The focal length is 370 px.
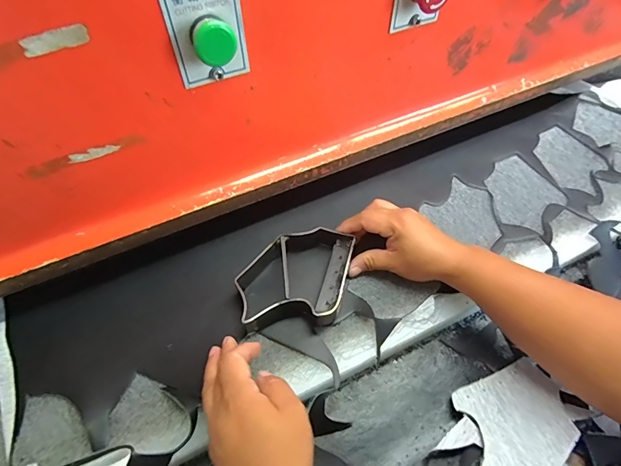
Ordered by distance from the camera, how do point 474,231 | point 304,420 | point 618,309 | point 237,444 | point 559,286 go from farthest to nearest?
1. point 474,231
2. point 559,286
3. point 618,309
4. point 304,420
5. point 237,444

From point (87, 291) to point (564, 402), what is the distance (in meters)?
0.506

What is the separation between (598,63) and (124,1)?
26.50 inches

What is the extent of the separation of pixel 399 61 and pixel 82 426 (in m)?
0.496

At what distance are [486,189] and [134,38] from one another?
45.7 centimetres

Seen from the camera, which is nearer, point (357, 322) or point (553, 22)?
point (357, 322)

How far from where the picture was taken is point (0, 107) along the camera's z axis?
270 mm

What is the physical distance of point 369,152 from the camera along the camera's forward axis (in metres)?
0.477

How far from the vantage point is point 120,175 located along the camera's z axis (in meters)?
0.361

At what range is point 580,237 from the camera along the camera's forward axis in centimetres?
47.4

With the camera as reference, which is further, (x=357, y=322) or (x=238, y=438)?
(x=357, y=322)

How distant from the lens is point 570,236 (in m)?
0.475

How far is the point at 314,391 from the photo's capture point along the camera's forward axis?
1.185ft

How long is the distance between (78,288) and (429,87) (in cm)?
48.9

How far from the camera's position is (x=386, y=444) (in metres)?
0.368

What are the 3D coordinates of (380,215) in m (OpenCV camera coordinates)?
(0.077, -0.019, 0.409)

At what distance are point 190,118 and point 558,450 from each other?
449 mm

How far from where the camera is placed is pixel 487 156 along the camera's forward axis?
0.558 meters

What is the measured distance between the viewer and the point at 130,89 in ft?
0.999

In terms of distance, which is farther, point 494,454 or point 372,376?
point 372,376

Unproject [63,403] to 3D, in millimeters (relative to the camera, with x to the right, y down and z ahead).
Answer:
(-238, 164, 358)

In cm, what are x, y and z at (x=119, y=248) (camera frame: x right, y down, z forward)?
(-20.1, 1.6, 39.3)

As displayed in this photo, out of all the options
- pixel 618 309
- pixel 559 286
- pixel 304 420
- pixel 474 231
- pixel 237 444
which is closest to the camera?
pixel 237 444
